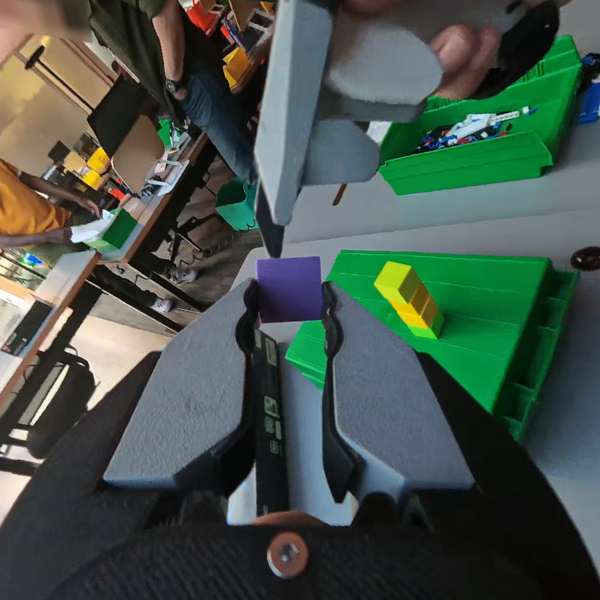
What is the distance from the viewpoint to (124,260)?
5.541ft

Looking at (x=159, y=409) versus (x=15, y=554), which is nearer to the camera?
(x=15, y=554)

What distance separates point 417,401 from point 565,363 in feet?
1.268

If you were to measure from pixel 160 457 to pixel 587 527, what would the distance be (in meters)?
0.394

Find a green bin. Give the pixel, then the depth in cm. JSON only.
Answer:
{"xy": [479, 350], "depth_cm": 32.5}

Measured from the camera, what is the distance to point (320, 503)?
44.4 centimetres

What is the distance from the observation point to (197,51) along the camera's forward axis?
1.519 metres

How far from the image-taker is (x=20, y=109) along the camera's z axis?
4.952 meters

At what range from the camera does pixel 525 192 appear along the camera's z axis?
0.585 m

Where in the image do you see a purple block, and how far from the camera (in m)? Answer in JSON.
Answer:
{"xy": [289, 288], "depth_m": 0.135}

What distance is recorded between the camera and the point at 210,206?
336.1 cm

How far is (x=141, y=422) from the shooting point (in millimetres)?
72

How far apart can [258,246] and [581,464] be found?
88.44 inches

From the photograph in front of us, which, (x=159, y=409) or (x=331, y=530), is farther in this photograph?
(x=159, y=409)

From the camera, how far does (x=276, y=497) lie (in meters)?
0.453

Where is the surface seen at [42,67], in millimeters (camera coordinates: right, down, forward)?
(-3701, -3304, 4981)

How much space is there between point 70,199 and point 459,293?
8.589ft

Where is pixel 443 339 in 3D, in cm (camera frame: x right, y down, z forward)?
(14.6, 4.2, 35.2)
